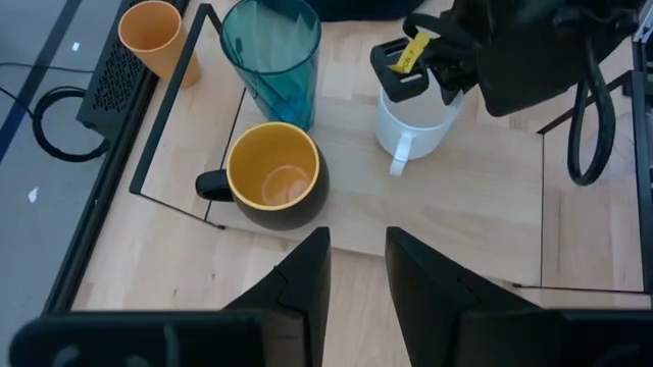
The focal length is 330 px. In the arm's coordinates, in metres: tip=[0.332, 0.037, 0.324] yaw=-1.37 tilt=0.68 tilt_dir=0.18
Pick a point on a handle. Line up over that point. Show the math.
Handle: at (211, 189)
Going straight down, the gripper lands at: (334, 286)
Error right in the picture ≈ -0.124 m
Error up in the picture ≈ 0.087 m
Picture right, in the arm's axes = (cos(yaw), sin(yaw)) = (cos(-1.37), sin(-1.37)) = (0.199, -0.980)
Picture up, in the arm's axes = (-sin(yaw), cos(yaw)) = (0.980, 0.199)
Move = error right · picture right + error up · picture up = -0.124 · (0.199, -0.980) + 0.087 · (0.980, 0.199) = (0.061, 0.139) m
Goal = tip + move = (0.332, 0.037) + (0.061, 0.139) = (0.393, 0.176) m
Distance to move = √(0.061² + 0.139²) = 0.152 m
Lined up before moving (within 0.02 m)? 0.152 ≥ 0.02, so no
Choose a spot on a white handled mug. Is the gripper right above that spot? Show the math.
White handled mug: at (415, 138)
Going straight down, the gripper lands at: (334, 286)
Error right in the picture ≈ 0.082 m
Error up in the picture ≈ 0.142 m
Picture right, in the arm's axes = (cos(yaw), sin(yaw)) = (cos(-1.37), sin(-1.37)) = (0.199, -0.980)
Picture up, in the arm's axes = (-sin(yaw), cos(yaw)) = (0.980, 0.199)
Move = error right · picture right + error up · picture up = 0.082 · (0.199, -0.980) + 0.142 · (0.980, 0.199) = (0.155, -0.052) m
Goal = tip + move = (0.332, 0.037) + (0.155, -0.052) = (0.487, -0.015) m
Distance to move = √(0.155² + (-0.052)²) = 0.163 m
Lined up (within 0.02 m)? 0.163 ≥ 0.02, so no
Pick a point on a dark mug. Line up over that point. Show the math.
Dark mug: at (272, 178)
Going straight down, the gripper lands at: (334, 286)
Error right in the picture ≈ -0.076 m
Error up in the picture ≈ 0.124 m
Picture right, in the arm's axes = (cos(yaw), sin(yaw)) = (cos(-1.37), sin(-1.37)) = (0.199, -0.980)
Picture up, in the arm's axes = (-sin(yaw), cos(yaw)) = (0.980, 0.199)
Move = error right · picture right + error up · picture up = -0.076 · (0.199, -0.980) + 0.124 · (0.980, 0.199) = (0.106, 0.099) m
Goal = tip + move = (0.332, 0.037) + (0.106, 0.099) = (0.438, 0.136) m
Distance to move = √(0.106² + 0.099²) = 0.145 m
Lined up before moving (within 0.02 m)? 0.145 ≥ 0.02, so no
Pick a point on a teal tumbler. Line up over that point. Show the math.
Teal tumbler: at (270, 32)
Going straight down, the gripper lands at: (334, 286)
Error right in the picture ≈ -0.069 m
Error up in the picture ≈ 0.245 m
Picture right, in the arm's axes = (cos(yaw), sin(yaw)) = (cos(-1.37), sin(-1.37)) = (0.199, -0.980)
Picture up, in the arm's axes = (-sin(yaw), cos(yaw)) = (0.980, 0.199)
Move = error right · picture right + error up · picture up = -0.069 · (0.199, -0.980) + 0.245 · (0.980, 0.199) = (0.226, 0.116) m
Goal = tip + move = (0.332, 0.037) + (0.226, 0.116) = (0.558, 0.153) m
Distance to move = √(0.226² + 0.116²) = 0.254 m
Lined up before moving (within 0.02 m)? 0.254 ≥ 0.02, so no
